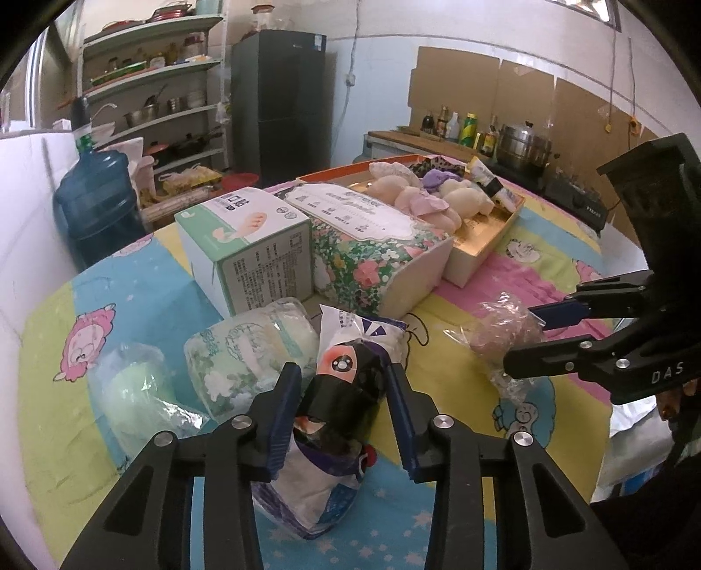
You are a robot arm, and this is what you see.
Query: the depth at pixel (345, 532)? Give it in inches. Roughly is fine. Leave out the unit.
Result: 4
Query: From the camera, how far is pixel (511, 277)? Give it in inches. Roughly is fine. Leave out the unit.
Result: 10
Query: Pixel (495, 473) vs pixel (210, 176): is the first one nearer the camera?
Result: Yep.
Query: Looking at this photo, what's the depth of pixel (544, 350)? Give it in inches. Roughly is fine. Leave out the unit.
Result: 4
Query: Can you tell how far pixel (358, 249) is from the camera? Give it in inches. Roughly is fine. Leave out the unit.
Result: 6
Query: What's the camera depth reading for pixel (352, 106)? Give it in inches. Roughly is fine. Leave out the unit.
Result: 68
